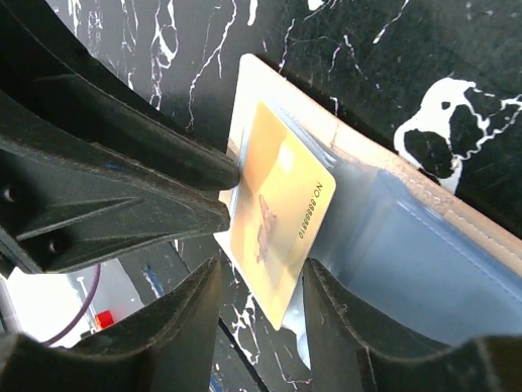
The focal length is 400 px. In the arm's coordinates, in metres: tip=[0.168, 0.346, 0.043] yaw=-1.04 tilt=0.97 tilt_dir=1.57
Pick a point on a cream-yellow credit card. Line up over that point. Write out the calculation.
Cream-yellow credit card: pixel (279, 203)
Where the gripper would land: (287, 256)
Gap right in the image ≈ -0.008 m
Gap up in the image ≈ 0.020 m
Image right, in the arm's axes = (cos(yaw), sin(yaw)) = (cos(-1.04), sin(-1.04)) = (0.506, -0.862)
Image up, in the arm's axes = (-sin(yaw), cos(yaw)) = (0.862, 0.506)
Move = gap right × image right + gap up × image up = -0.008 × (0.506, -0.862) + 0.020 × (0.862, 0.506) = (0.013, 0.017) m
New position = tip + move = (0.168, 0.346) + (0.013, 0.017) = (0.181, 0.363) m
Length of the move = √(0.013² + 0.017²) = 0.021 m
Already lined up (within 0.02 m)? 0.021 ≥ 0.02, so no
